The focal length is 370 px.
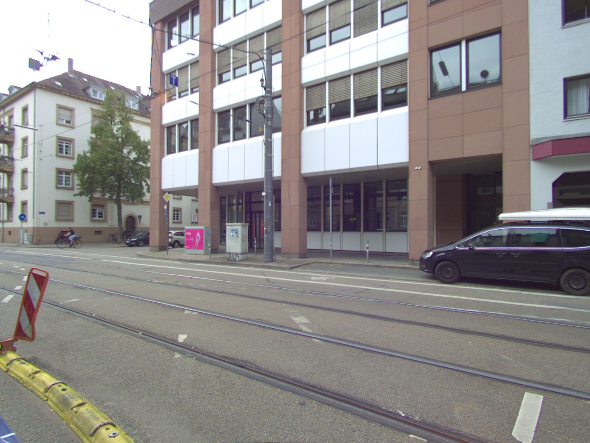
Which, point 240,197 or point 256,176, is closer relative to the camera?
point 256,176

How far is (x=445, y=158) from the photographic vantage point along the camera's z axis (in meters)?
13.4

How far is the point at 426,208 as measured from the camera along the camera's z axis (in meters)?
13.7

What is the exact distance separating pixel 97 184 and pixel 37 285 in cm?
2670

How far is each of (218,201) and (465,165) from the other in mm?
12551

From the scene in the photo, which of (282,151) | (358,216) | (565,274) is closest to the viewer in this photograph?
(565,274)

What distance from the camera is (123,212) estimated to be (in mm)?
41365

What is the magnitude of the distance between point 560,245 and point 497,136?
4.45 metres

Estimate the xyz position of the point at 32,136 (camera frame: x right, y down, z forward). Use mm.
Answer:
(-25988, -8179, 34673)

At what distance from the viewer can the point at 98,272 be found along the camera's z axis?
12766mm

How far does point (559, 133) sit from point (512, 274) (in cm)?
478

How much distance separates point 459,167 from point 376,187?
26.7 ft

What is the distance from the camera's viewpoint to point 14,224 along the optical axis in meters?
37.3

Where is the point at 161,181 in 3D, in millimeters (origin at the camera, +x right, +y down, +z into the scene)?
(-8594, -2503, 23115)

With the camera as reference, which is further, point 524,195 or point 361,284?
point 524,195

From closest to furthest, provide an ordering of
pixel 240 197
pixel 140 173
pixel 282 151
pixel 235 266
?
pixel 235 266, pixel 282 151, pixel 240 197, pixel 140 173

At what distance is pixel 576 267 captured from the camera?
30.9 ft

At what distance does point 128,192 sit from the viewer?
37785 millimetres

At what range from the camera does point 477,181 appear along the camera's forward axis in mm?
20370

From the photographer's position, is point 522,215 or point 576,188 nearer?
point 522,215

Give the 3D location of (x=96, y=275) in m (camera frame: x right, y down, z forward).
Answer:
(-6.62, 1.74, 11.87)

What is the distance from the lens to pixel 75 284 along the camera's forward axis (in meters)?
9.62

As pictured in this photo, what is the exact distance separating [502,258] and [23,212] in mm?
42452
